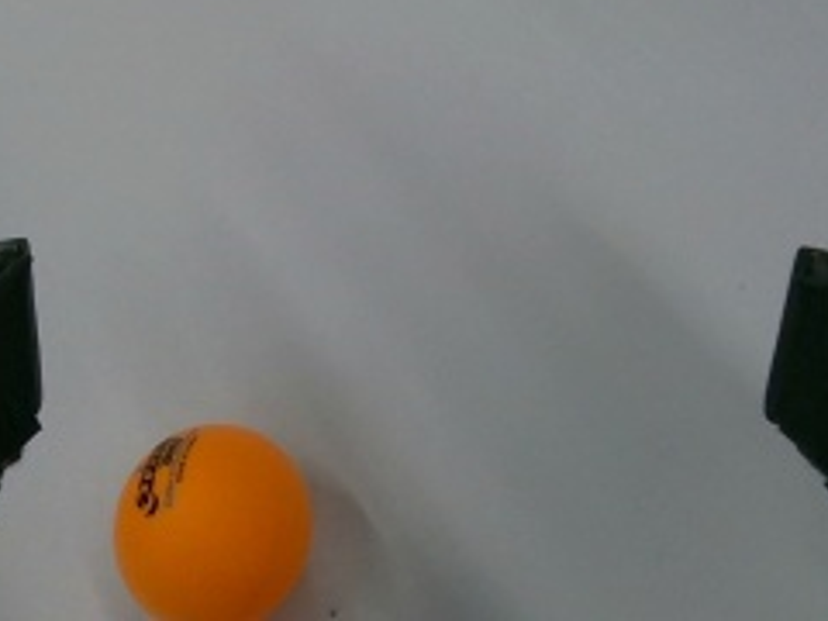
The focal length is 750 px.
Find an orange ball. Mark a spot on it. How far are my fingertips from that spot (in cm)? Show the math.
Where the fingertips would meet: pixel (385, 250), depth ≈ 11.2 cm
Orange ball: pixel (212, 519), depth ≈ 14.1 cm
Forward = object depth - fingertip depth = 14.1 - 11.2 = 2.9 cm
Right of the fingertips ≈ -3.0 cm
Down from the fingertips ≈ 5.2 cm
Straight-line distance = √(forward² + right² + down²) = √(2.9² + (-3.0)² + 5.2²) = 6.7 cm
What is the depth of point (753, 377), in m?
0.188
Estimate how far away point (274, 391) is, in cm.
19.1
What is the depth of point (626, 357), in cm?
19.2
